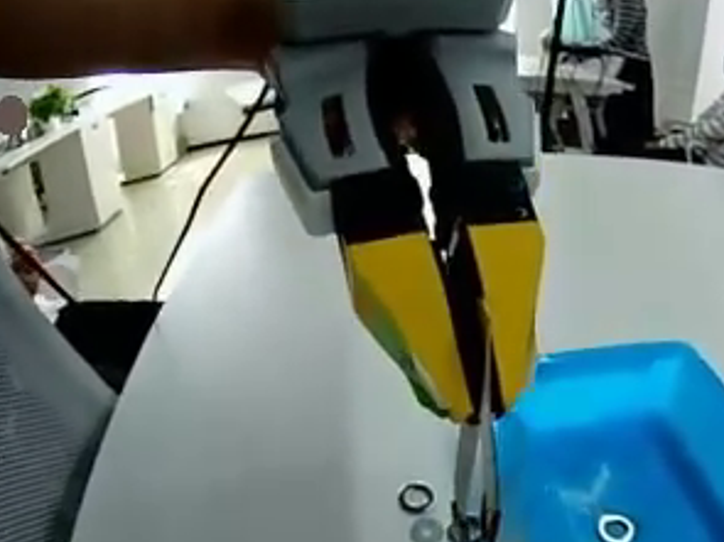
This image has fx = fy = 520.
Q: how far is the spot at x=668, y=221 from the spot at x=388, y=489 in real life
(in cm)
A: 49.0
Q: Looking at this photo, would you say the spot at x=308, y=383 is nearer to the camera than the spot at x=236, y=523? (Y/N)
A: N
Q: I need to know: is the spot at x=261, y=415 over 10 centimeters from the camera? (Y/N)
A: Y
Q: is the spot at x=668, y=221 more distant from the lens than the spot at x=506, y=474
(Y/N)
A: Y
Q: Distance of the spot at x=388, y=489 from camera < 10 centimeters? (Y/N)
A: N
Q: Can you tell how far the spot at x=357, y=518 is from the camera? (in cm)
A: 23.4
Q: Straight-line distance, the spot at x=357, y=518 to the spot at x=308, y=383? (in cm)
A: 11.5
